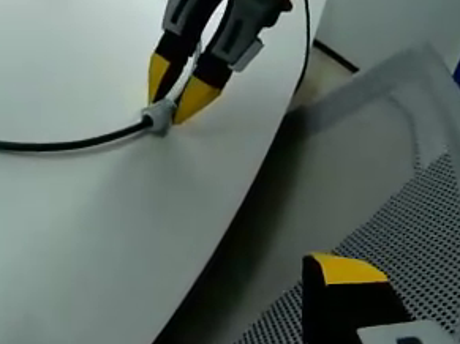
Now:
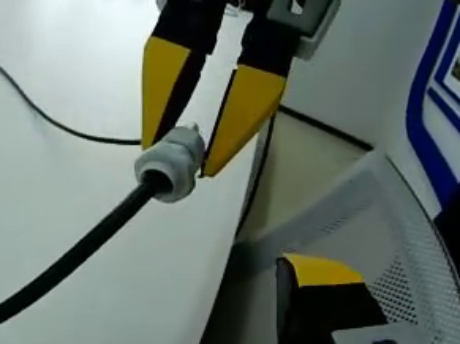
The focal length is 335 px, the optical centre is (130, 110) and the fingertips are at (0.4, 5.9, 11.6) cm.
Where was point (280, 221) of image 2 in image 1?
[332, 88]
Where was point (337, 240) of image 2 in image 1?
[383, 106]
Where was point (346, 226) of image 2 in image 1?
[393, 93]
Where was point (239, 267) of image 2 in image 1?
[292, 130]
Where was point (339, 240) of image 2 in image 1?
[385, 107]
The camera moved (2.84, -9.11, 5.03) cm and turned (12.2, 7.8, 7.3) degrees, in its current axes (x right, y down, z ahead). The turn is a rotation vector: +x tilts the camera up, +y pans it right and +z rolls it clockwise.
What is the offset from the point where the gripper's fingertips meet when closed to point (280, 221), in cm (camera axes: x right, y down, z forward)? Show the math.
In image 1: (332, 88)
Lens distortion: too large to triangulate
Depth by eye ≈ 31.1 cm
Right of the camera ≈ 15.6 cm
Down from the camera ≈ 11.6 cm
Offset = (right, down, depth) - fingertips = (15.6, 11.6, 31.1) - (0.4, 5.9, 11.6) = (15.2, 5.7, 19.5) cm
Would the fingertips close on that exact spot? no
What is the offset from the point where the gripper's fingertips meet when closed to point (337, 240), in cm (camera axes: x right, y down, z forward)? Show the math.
In image 1: (383, 106)
Lens distortion: too large to triangulate
Depth by eye ≈ 24.3 cm
Right of the camera ≈ 18.6 cm
Down from the camera ≈ 11.7 cm
Offset = (right, down, depth) - fingertips = (18.6, 11.7, 24.3) - (0.4, 5.9, 11.6) = (18.2, 5.8, 12.7) cm
Would the fingertips close on that exact spot? no
